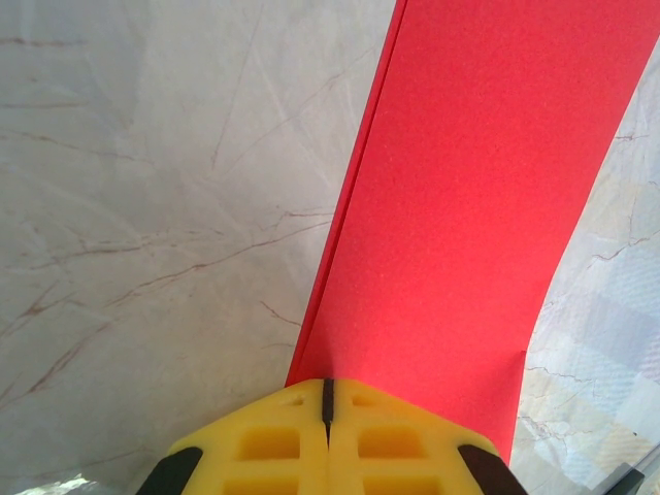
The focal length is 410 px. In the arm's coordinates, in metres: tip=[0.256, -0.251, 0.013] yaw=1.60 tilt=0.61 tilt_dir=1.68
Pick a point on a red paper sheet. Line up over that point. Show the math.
Red paper sheet: pixel (498, 100)
Going straight down, the gripper lands at: (323, 397)
Gap right in the image ≈ 0.047 m
Gap up in the image ≈ 0.063 m
Image right, in the arm's axes = (cos(yaw), sin(yaw)) = (cos(1.60), sin(1.60)) = (-0.029, 1.000)
Image up, in the arm's axes = (-sin(yaw), cos(yaw)) = (-1.000, -0.029)
Move = gap right · image right + gap up · image up = 0.047 · (-0.029, 1.000) + 0.063 · (-1.000, -0.029) = (-0.064, 0.045) m
Goal = tip + move = (0.256, -0.251) + (-0.064, 0.045) = (0.192, -0.206) m
Length of the move = √((-0.064)² + 0.045²) = 0.078 m
Lined up before moving (within 0.02 m)? 0.078 ≥ 0.02, so no
